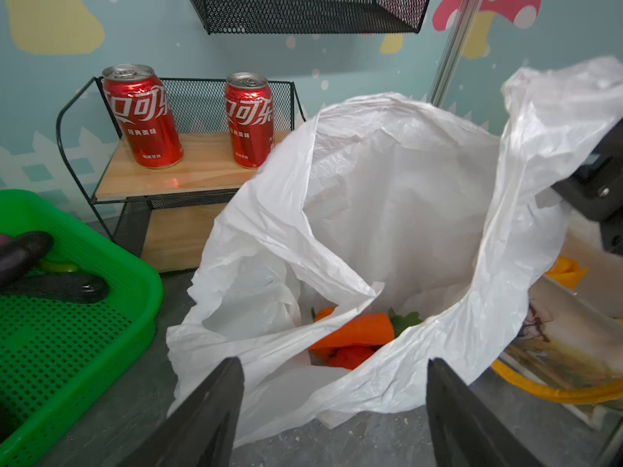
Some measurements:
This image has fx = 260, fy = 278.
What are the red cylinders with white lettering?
Soda cans

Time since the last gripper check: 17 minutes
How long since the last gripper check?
It has been 17 minutes since the last gripper check.

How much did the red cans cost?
Can't tell from the photo.

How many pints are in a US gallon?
There are 8 US pints in a US gallon.

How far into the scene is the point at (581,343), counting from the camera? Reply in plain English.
Depth: 0.293 m.

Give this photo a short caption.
Open white bag beside a green basket

